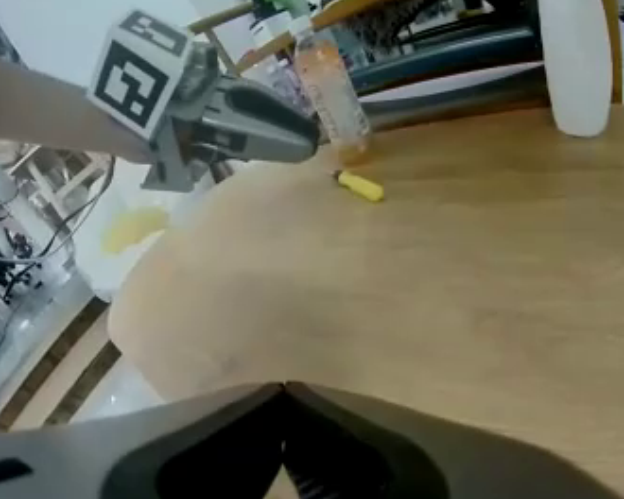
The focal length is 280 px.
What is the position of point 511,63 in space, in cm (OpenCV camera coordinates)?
(45.0, -40.9, 50.7)

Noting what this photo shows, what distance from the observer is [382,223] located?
1.008ft

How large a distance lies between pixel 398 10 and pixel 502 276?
673 mm

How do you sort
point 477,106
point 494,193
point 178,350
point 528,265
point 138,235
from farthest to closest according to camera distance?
point 138,235
point 477,106
point 178,350
point 494,193
point 528,265

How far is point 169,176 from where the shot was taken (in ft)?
0.848

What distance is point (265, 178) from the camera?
56.9 centimetres

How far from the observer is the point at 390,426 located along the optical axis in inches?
3.05

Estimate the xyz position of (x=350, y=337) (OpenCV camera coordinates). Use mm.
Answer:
(31, 70, 223)

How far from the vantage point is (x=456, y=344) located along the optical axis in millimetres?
181

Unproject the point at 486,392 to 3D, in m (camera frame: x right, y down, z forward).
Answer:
(0.107, 0.085, 0.150)

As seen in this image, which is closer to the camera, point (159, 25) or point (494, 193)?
point (159, 25)

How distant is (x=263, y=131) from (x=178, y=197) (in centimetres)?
116.8

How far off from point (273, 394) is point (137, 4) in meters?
1.421

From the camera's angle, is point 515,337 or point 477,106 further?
point 477,106

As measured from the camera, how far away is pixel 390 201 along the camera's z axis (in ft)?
1.078

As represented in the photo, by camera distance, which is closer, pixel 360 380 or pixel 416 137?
pixel 360 380

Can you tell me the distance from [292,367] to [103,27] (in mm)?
1715

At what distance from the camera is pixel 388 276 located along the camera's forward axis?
0.251 metres

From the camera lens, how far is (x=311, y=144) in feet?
0.803

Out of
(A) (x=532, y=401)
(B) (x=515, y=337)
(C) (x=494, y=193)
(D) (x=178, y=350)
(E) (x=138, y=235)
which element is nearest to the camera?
(A) (x=532, y=401)

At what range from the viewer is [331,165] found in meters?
0.473

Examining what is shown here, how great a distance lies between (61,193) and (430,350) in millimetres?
2169

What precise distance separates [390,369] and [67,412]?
152.6cm
